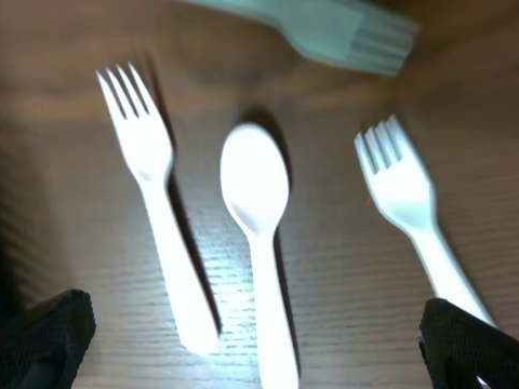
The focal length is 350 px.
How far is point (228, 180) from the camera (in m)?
0.183
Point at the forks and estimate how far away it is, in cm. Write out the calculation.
Pixel: (160, 220)
Edges: (120, 67), (210, 352)
Apparent size = sqrt((210 - 120)^2 + (352 - 67)^2) = 299 px
Physical size: about 16.8 cm
Distance = focal length * physical size / apparent size = 350 * 16.8 / 299 = 19.7 cm
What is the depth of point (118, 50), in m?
0.172
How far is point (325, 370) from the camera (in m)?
0.208
